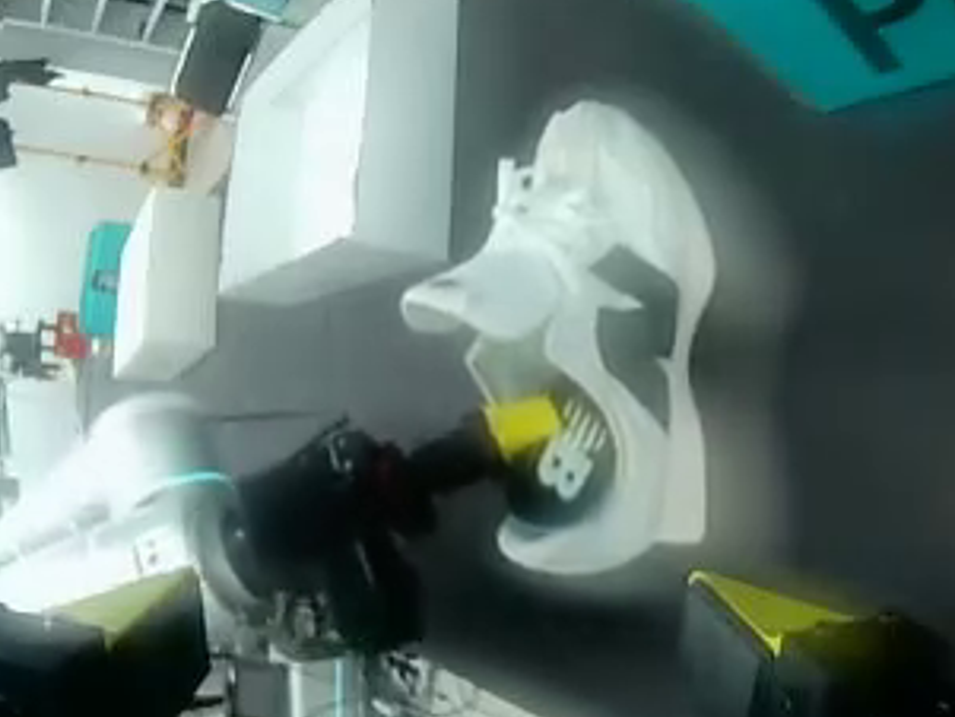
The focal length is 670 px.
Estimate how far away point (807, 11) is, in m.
0.228
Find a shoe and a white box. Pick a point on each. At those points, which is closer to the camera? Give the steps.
Shoe: at (582, 299), depth ≈ 36.1 cm
White box: at (166, 315), depth ≈ 115.7 cm
Depths: 36.1 < 115.7
Closer to the camera: shoe
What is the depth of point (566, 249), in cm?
36.9
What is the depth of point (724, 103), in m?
0.371
